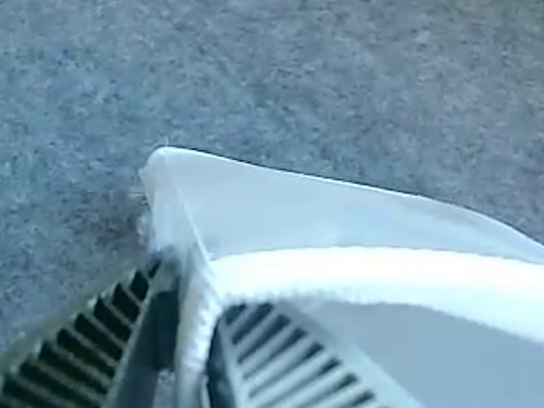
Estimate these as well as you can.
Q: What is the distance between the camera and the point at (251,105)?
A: Roughly 34.0 centimetres
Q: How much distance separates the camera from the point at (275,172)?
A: Roughly 26.8 centimetres
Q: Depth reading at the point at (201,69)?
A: Roughly 34.7 centimetres
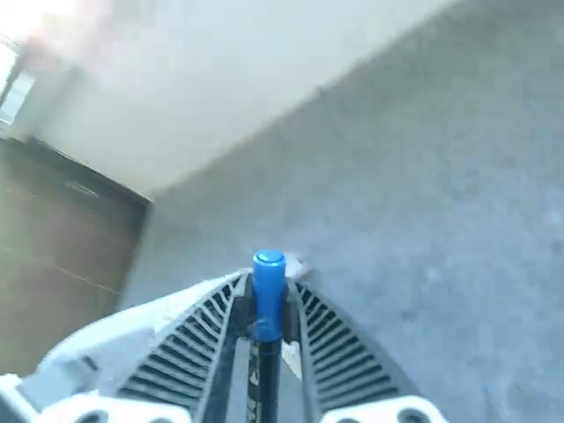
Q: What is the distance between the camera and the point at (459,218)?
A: Roughly 29.4 centimetres
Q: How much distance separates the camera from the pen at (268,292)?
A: Roughly 11.9 centimetres
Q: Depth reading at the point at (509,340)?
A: Roughly 23.4 centimetres
